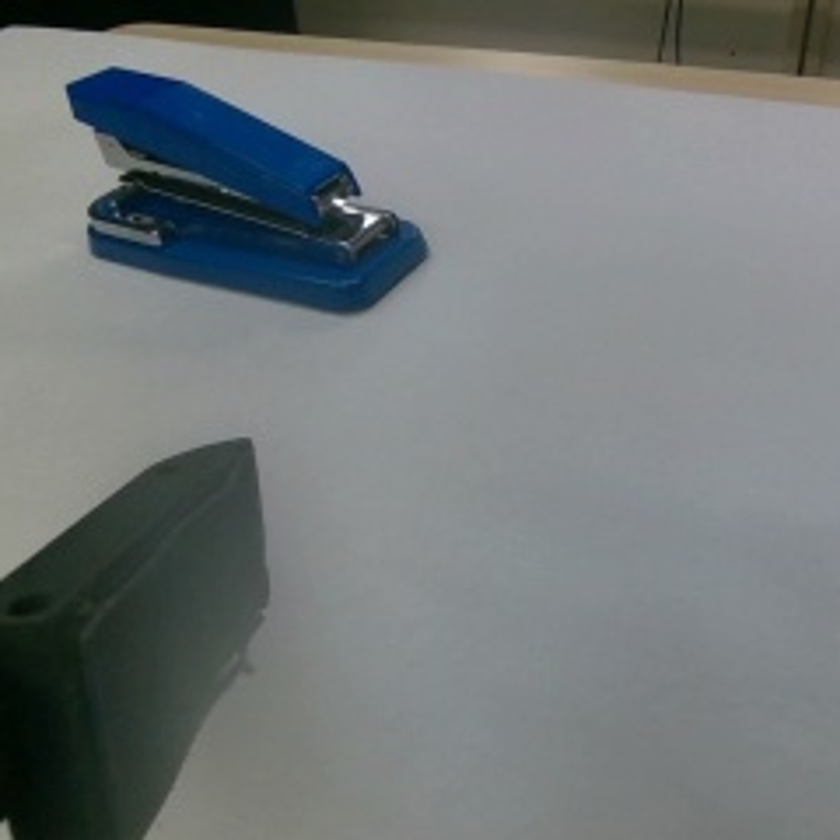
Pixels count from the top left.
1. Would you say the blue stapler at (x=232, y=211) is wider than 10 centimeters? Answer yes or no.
no
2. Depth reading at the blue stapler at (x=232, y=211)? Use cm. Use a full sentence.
In camera coordinates, the blue stapler at (x=232, y=211) has a depth of 26.6 centimeters.
